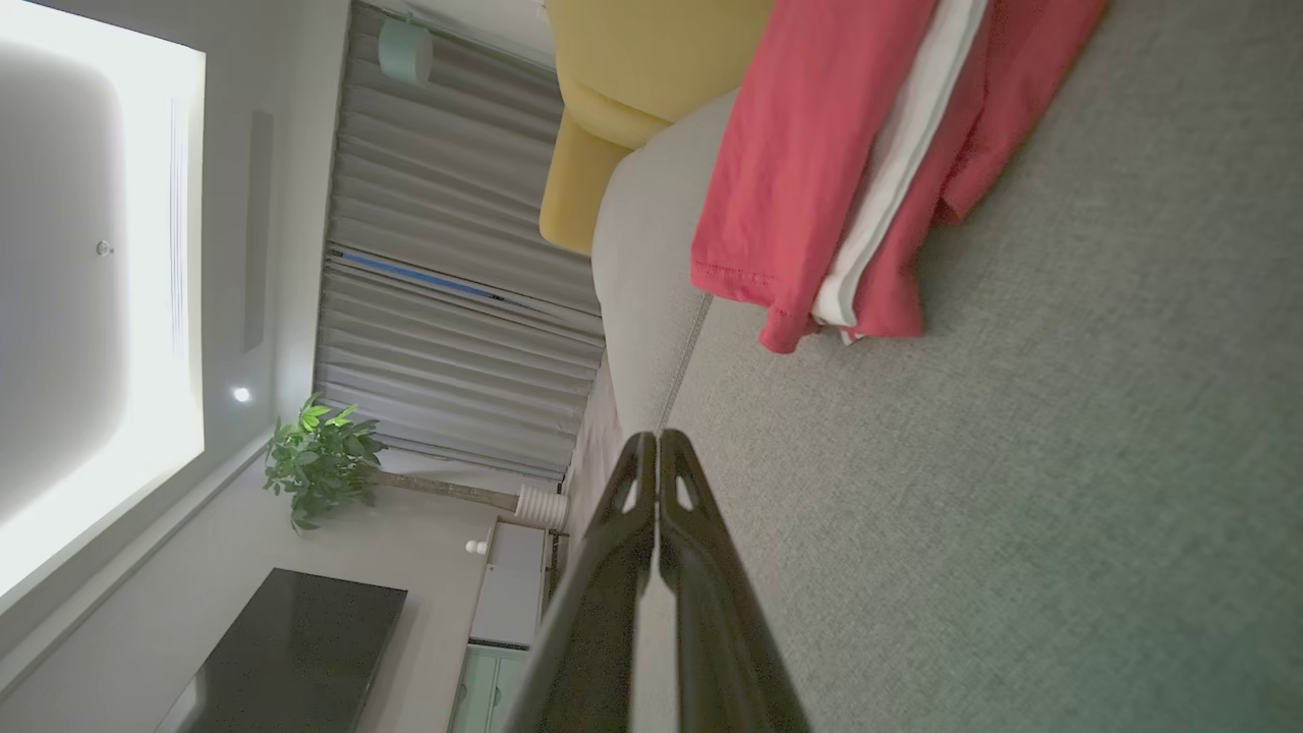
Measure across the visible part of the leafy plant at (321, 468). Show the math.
Actual size ~ 72.1 cm
Opposite edges: (309, 529), (333, 416)
Size in pixels = sqrt((333 - 309)**2 + (529 - 416)**2) = 116 px
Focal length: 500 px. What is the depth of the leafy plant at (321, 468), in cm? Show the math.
Distance from the camera = focal length * actual size / size in pixels = 500 * 72.1 / 116 = 310.8 cm
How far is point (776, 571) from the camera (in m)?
0.215
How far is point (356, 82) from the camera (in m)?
3.023
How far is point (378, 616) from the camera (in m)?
2.583
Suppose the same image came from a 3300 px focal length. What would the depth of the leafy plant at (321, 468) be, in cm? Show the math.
Distance from the camera = focal length * actual size / size in pixels = 3300 * 72.1 / 116 = 2051.1 cm
